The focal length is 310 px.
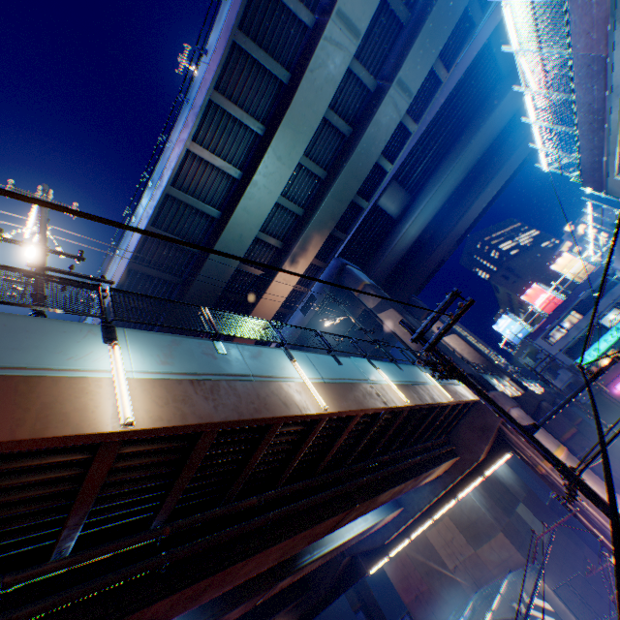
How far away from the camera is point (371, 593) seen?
37750 mm

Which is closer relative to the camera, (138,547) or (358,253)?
(138,547)

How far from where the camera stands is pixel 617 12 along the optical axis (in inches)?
316

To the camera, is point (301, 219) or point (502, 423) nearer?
point (502, 423)

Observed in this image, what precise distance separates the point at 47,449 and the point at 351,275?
2507 centimetres

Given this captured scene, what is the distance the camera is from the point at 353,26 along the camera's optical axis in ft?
51.0

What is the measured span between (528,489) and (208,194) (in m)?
45.0

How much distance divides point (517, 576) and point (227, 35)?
40.4m

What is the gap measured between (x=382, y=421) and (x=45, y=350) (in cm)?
1111

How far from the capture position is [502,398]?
19266 millimetres

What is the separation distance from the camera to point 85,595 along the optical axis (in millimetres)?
5422

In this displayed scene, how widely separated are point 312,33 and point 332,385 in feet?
57.1

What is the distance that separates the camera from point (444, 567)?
2753 centimetres

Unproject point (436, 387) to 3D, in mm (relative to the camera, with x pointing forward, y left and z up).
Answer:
(16125, -6576, -4056)

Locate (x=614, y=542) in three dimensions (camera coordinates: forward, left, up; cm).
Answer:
(145, -143, -109)

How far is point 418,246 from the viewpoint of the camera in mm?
35094

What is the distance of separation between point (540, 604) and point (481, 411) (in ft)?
54.8

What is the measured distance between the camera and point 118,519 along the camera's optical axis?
6.50m

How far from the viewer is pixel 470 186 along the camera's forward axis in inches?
1296

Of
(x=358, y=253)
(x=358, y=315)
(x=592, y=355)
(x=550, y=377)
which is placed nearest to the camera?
(x=358, y=253)

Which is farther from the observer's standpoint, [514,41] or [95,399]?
[514,41]

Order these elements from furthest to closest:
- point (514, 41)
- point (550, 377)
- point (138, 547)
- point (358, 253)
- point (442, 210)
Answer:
point (550, 377) > point (442, 210) > point (358, 253) > point (514, 41) > point (138, 547)

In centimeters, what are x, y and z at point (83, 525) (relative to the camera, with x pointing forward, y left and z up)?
(609, 444, -423)
